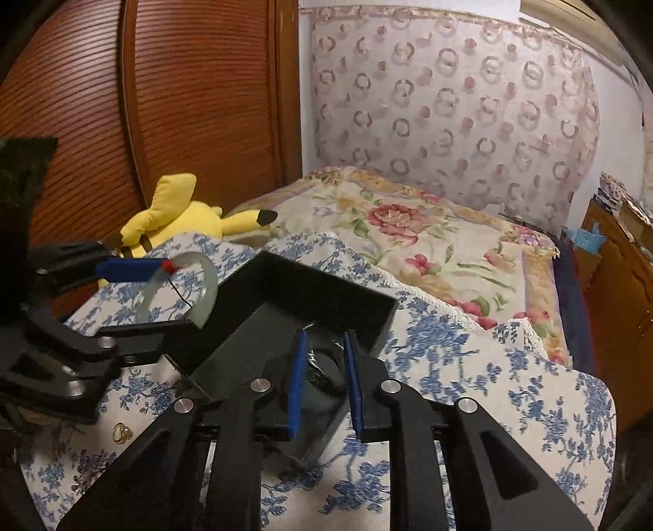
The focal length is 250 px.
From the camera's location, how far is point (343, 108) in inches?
67.72

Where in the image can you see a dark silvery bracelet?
[319, 373]

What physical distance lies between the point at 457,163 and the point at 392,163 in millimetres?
526

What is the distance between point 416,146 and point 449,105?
16.81 inches

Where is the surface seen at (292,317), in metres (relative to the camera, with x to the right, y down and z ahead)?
(-0.031, 0.039, 0.233)

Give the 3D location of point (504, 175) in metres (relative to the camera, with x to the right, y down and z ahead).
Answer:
(1.294, -0.724, 1.371)

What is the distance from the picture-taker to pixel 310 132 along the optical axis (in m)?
1.98

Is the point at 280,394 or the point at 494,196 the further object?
the point at 494,196

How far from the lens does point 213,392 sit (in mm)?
171

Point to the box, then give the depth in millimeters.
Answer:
[327, 292], 202 millimeters

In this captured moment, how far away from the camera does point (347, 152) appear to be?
195.1 cm

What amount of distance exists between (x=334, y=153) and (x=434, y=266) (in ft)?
5.46

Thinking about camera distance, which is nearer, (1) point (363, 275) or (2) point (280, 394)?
(2) point (280, 394)

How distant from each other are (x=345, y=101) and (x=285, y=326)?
80.83 inches

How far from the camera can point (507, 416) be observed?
0.467 feet

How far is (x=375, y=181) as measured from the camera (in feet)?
4.03

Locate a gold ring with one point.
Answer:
(121, 432)

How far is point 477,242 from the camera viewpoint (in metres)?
0.86

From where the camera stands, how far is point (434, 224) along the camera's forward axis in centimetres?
95.1

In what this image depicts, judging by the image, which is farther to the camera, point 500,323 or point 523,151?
point 523,151
